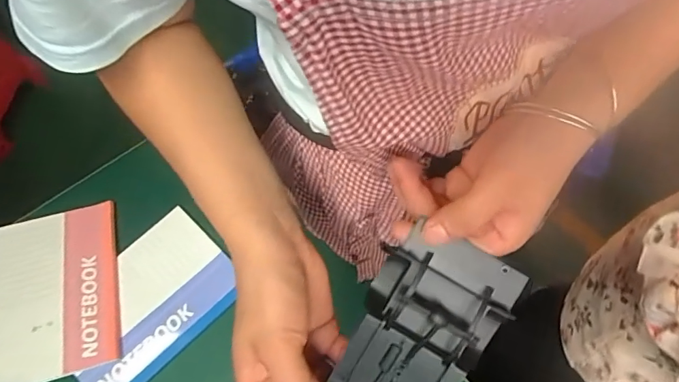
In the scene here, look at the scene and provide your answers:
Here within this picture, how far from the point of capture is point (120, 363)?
1.650 ft

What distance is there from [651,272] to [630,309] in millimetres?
193

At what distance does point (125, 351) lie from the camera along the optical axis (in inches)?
20.01

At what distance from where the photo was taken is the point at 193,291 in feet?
1.759

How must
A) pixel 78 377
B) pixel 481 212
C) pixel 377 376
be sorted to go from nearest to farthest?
1. pixel 481 212
2. pixel 377 376
3. pixel 78 377

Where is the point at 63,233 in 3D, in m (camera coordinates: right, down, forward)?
(-0.331, 0.052, 0.572)

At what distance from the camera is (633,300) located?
47.6cm

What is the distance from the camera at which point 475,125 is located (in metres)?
0.303

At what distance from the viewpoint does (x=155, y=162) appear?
60.8cm

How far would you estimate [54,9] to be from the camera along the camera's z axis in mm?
257

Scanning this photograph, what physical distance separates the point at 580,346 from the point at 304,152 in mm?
438

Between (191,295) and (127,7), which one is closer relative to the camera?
(127,7)

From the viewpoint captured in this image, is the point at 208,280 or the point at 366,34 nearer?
the point at 366,34

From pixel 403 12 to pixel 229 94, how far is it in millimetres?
197

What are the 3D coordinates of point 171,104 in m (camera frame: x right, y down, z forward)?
(-0.109, -0.056, 0.307)

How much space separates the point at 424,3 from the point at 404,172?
11.0cm

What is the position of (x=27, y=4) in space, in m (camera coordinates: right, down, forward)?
(-0.165, -0.099, 0.256)

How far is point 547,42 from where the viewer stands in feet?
0.898

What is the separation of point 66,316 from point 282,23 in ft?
1.604

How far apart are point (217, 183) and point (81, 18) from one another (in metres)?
0.117

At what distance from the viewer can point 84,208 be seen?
0.581 meters

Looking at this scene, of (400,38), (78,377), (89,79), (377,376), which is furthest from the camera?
(89,79)

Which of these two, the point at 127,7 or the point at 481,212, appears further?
the point at 127,7
